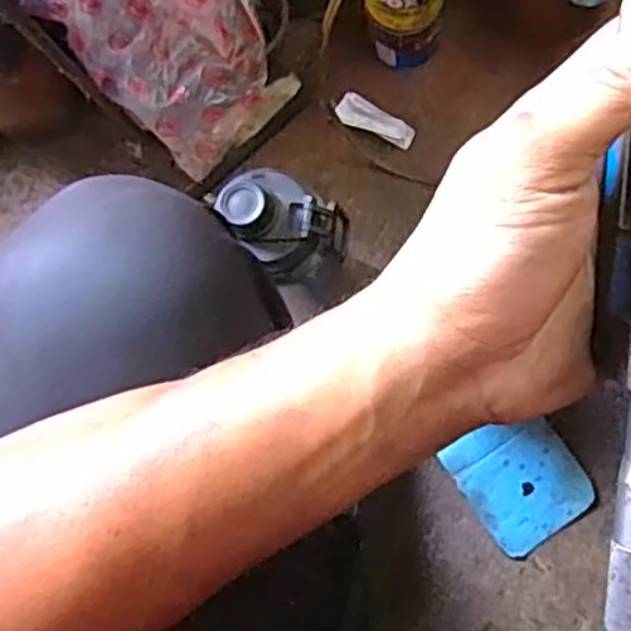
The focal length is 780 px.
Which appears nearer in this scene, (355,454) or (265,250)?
(355,454)

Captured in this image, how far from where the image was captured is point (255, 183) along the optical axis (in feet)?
1.64

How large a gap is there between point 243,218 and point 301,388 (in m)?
0.27

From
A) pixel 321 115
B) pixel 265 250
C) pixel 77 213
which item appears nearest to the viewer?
pixel 77 213

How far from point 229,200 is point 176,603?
27.6cm

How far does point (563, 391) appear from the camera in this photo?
0.759 ft

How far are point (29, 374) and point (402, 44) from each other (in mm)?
527

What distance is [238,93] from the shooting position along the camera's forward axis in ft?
2.27

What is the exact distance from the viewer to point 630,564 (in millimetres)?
220

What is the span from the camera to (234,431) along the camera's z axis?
0.24 m

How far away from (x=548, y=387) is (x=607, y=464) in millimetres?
495

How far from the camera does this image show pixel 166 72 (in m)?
0.69

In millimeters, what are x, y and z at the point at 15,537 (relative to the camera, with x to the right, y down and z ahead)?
(-88, 65, 257)

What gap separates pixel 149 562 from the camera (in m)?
0.25

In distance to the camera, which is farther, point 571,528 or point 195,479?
point 571,528

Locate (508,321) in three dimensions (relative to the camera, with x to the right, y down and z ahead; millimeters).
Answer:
(53, 2, 209)

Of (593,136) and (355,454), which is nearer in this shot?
(593,136)

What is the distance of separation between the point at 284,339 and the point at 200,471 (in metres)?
0.04

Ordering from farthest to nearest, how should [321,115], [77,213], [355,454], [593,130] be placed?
[321,115] → [77,213] → [355,454] → [593,130]

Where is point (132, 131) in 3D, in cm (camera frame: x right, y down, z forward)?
(-17.5, -18.3, 79.0)

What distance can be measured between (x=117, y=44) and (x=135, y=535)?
0.54m

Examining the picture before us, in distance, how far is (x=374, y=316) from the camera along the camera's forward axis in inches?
9.04

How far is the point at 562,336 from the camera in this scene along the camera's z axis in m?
0.22
